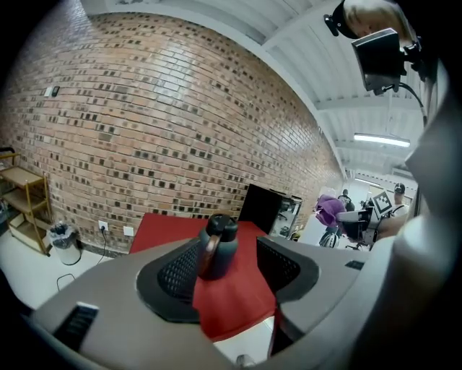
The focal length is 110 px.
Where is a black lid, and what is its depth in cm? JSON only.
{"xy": [221, 225], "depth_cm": 28.2}
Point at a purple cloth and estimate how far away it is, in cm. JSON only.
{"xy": [325, 216], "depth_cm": 27.4}
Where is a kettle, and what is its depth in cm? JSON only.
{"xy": [214, 264], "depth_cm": 27.2}
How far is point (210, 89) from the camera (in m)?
0.739
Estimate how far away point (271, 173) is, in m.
1.250
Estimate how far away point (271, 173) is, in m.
1.249
